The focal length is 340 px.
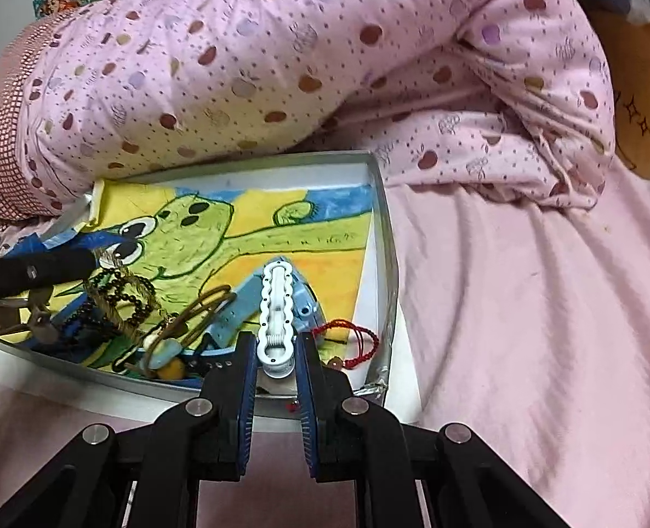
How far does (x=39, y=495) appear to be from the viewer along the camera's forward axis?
0.035 meters

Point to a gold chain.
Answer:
[107,305]

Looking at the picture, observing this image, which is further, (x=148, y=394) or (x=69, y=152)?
(x=69, y=152)

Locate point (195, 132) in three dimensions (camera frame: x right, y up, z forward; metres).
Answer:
(-0.117, 0.123, 0.281)

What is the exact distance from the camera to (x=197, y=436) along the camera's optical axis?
66 mm

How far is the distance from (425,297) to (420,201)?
0.115 m

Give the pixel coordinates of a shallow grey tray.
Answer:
(382, 225)

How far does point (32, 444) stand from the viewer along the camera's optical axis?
0.417 ft

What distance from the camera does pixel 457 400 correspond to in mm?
143

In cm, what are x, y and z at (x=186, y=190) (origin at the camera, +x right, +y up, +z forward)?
(-15.3, 8.2, 34.6)

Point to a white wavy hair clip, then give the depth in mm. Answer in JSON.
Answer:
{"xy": [277, 306], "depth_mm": 132}

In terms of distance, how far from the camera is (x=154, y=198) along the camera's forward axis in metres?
0.344

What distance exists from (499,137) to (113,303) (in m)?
0.365

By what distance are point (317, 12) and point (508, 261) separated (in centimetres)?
22.6

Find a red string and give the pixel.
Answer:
(351, 340)

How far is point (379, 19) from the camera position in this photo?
0.207 meters

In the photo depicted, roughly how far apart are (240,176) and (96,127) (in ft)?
0.544

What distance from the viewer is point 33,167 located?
29.1cm

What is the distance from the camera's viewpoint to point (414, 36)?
222 millimetres

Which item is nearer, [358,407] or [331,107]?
[358,407]

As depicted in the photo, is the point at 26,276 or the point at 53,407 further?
the point at 53,407
